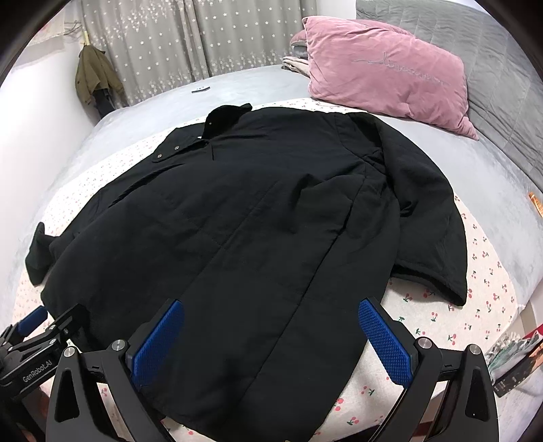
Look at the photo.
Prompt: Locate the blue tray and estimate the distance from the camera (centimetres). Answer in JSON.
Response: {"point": null, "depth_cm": null}

Prompt: Taking depth into account, what's the distance between the spot at pixel (102, 247) and the black coat located at (258, 238), in centimetres? Answer in JSON.
Response: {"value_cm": 16}

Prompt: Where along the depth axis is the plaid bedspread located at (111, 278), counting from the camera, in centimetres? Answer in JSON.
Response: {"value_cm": null}

